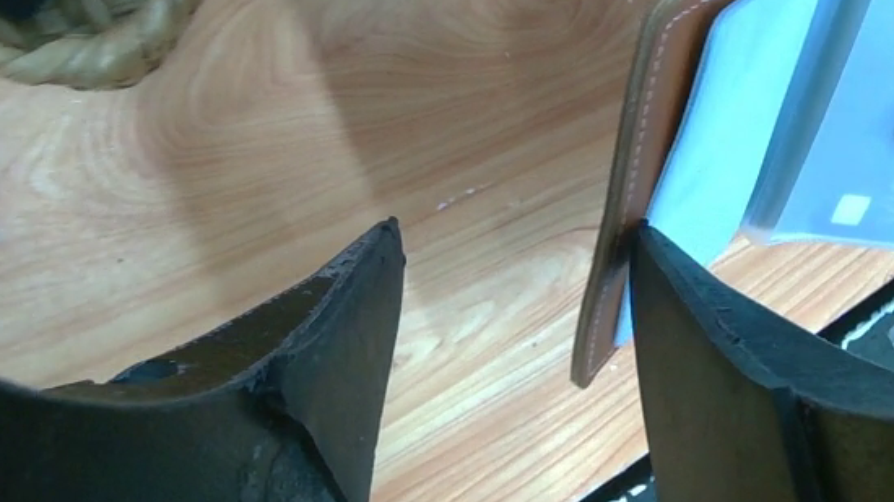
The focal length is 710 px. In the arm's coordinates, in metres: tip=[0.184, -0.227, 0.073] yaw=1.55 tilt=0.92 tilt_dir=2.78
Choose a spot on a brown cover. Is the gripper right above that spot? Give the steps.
Brown cover: pixel (675, 30)
Where the gripper would land: (427, 207)
Gap right in the image ≈ 0.017 m
Gap up in the image ≈ 0.042 m
Image right, in the arm's axes = (cos(yaw), sin(yaw)) = (cos(1.55), sin(1.55)) = (0.021, 1.000)
Image up, in the arm's axes = (-sin(yaw), cos(yaw)) = (-1.000, 0.021)
Move = gap right × image right + gap up × image up = 0.017 × (0.021, 1.000) + 0.042 × (-1.000, 0.021) = (-0.042, 0.018) m
New position = tip + move = (0.184, -0.227) + (-0.042, 0.018) = (0.142, -0.209) m
Distance to move = √((-0.042)² + 0.018²) = 0.046 m
Lined up (within 0.02 m)? 0.046 ≥ 0.02, so no
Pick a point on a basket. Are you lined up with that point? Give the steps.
Basket: pixel (101, 36)
Where the gripper would land: (427, 207)
Gap right in the image ≈ -0.076 m
Gap up in the image ≈ 0.038 m
Image right, in the arm's axes = (cos(yaw), sin(yaw)) = (cos(1.55), sin(1.55)) = (0.021, 1.000)
Image up, in the arm's axes = (-sin(yaw), cos(yaw)) = (-1.000, 0.021)
Move = gap right × image right + gap up × image up = -0.076 × (0.021, 1.000) + 0.038 × (-1.000, 0.021) = (-0.040, -0.075) m
New position = tip + move = (0.184, -0.227) + (-0.040, -0.075) = (0.144, -0.302) m
Distance to move = √((-0.040)² + (-0.075)²) = 0.085 m
Lined up (within 0.02 m)? 0.085 ≥ 0.02, so no
